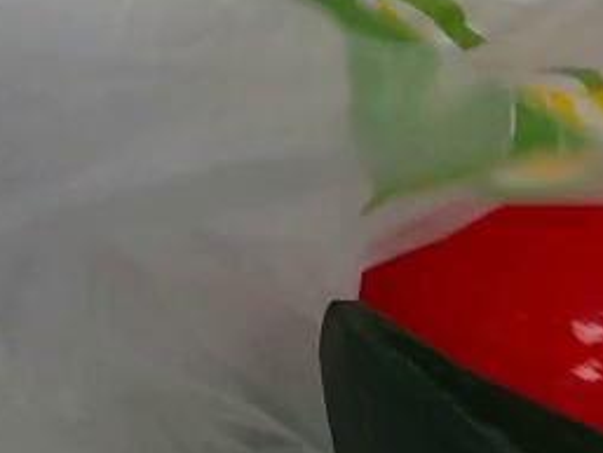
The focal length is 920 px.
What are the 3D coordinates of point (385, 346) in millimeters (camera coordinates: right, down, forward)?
(10, 15, 122)

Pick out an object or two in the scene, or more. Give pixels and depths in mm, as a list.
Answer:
- red fruit [545, 303]: 213 mm

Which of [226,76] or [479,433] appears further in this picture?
[226,76]

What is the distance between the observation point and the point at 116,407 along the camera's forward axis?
0.211m

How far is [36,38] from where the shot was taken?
0.196m

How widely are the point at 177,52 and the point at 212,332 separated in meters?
0.066

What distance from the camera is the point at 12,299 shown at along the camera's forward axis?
0.199 meters

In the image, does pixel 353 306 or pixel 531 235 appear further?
pixel 531 235

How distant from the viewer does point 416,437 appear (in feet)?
0.355

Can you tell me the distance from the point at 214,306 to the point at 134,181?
36mm

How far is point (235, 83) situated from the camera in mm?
219

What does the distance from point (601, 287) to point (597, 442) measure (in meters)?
0.127

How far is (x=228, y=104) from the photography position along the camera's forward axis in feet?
0.715

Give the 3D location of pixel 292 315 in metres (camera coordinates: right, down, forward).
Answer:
(-0.003, 0.021, 0.224)

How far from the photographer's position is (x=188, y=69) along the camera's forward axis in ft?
0.701

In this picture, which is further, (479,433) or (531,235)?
(531,235)

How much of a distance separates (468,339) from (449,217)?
29 millimetres

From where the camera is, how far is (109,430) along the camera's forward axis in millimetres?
211
